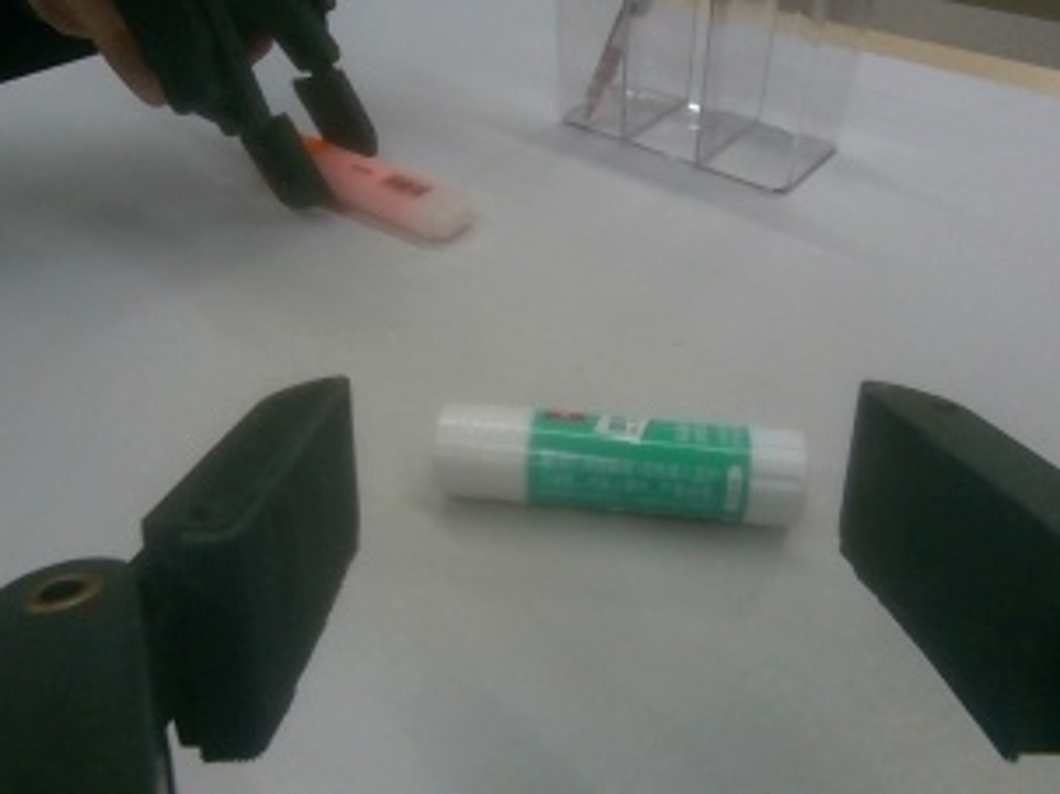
How wide is the glue stick at column 540, row 456 where the fingers would close on it, in m? Use a full sentence. The glue stick at column 540, row 456 measures 0.024 metres across.
The glue stick at column 540, row 456 length, in m? Use a full sentence. The true length of the glue stick at column 540, row 456, not its pixel size, is 0.094 metres.
depth of the highlighter at column 404, row 201
I need it in m. Use a full sentence. In camera coordinates, the highlighter at column 404, row 201 has a depth of 0.313 metres.
